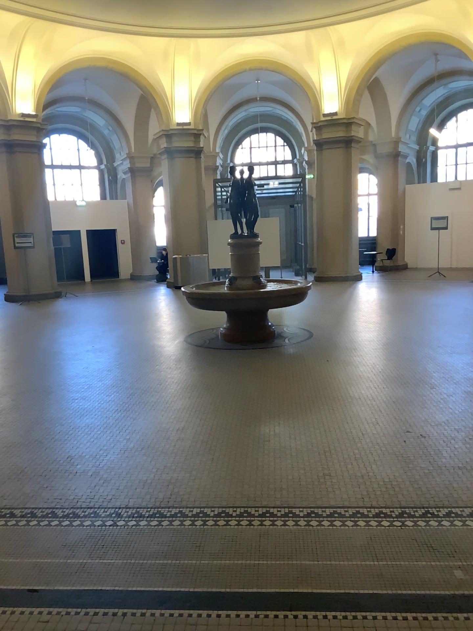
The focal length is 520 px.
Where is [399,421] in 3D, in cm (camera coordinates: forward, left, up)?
(417, -130, -90)

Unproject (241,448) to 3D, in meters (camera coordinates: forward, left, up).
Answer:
(3.81, -0.04, -1.02)

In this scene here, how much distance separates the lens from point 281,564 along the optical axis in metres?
2.45

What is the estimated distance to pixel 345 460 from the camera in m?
3.51

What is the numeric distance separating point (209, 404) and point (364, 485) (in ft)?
6.52

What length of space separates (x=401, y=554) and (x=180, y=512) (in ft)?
3.93

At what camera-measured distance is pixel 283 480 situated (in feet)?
10.7

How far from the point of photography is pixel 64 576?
95.1 inches

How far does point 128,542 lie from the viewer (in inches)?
105

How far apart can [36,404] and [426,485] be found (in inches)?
138

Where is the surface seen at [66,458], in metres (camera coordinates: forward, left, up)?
(3.73, 1.21, -1.07)

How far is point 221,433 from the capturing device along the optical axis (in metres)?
4.12

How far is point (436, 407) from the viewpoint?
4.45 m

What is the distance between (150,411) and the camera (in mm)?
4672

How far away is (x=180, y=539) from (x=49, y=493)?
103 cm

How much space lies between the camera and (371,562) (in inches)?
96.0
